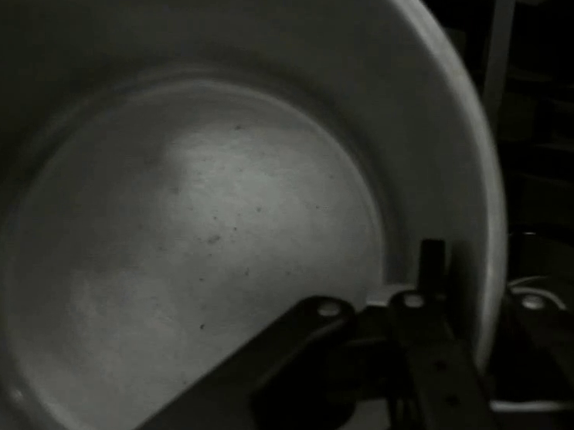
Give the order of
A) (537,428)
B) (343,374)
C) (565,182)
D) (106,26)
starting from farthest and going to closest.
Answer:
(565,182)
(106,26)
(343,374)
(537,428)

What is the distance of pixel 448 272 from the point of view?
0.512ft

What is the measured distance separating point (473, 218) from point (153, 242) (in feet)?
0.413

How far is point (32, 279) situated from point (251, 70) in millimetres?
112

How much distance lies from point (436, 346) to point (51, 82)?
173 millimetres

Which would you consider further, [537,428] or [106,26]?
[106,26]

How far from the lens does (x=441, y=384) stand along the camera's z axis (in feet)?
0.296

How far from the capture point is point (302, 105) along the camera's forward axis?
214mm

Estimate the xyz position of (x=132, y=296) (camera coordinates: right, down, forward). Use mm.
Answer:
(-57, 30, 218)

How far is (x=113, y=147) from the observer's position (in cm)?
22.4

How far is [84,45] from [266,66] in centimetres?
6.3

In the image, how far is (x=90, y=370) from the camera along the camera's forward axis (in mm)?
216

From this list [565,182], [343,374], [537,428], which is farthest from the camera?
[565,182]

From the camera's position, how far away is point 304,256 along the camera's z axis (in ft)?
0.698

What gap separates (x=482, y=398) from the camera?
87 millimetres

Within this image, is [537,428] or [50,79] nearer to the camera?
[537,428]

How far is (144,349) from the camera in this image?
215mm

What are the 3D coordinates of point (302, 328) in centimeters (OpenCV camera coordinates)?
(0.3, 2.3, 11.6)

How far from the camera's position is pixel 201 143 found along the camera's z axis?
0.725 ft

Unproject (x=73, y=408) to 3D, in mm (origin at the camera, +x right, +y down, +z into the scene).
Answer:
(-76, 70, 214)

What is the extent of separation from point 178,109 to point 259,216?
5.2cm

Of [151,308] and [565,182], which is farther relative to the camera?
[565,182]

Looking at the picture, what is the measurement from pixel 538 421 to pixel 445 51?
88 millimetres
